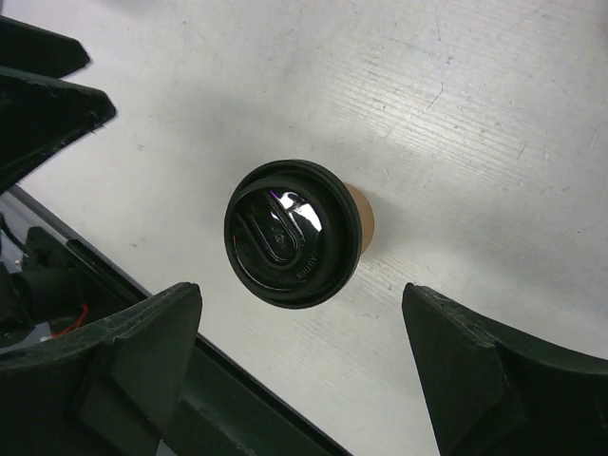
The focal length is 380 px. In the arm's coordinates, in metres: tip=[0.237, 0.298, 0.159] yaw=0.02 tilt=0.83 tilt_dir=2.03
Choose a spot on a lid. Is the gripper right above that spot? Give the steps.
Lid: at (293, 233)
Going straight down, the gripper lands at: (340, 248)
Offset right in the picture ≈ -0.026 m
Offset up in the picture ≈ 0.008 m
Picture right, in the arm's axes = (cos(yaw), sin(yaw)) = (cos(0.02), sin(0.02)) = (1.000, 0.020)
Picture up, in the arm's axes = (-sin(yaw), cos(yaw)) = (-0.020, 1.000)
Move = offset right × picture right + offset up × picture up = -0.026 × (1.000, 0.020) + 0.008 × (-0.020, 1.000) = (-0.026, 0.007) m
Goal = tip + move = (0.237, 0.298) + (-0.026, 0.007) = (0.211, 0.305) m
Distance to move = √((-0.026)² + 0.007²) = 0.027 m
Lined up (within 0.02 m)? 0.027 ≥ 0.02, so no
